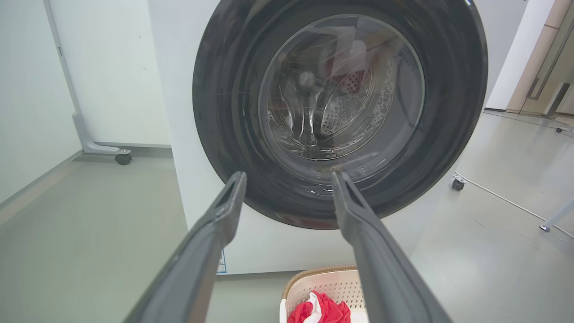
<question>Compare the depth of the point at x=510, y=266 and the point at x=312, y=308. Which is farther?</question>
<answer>Probably the point at x=510, y=266.</answer>
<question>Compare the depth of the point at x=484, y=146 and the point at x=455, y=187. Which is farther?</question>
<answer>Probably the point at x=484, y=146.</answer>
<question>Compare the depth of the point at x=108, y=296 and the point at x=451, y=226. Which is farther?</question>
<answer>Probably the point at x=451, y=226.</answer>
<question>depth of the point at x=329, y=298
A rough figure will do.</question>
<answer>I'd say 51 cm.</answer>
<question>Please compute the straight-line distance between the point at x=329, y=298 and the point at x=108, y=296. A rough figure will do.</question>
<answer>Around 52 cm.</answer>
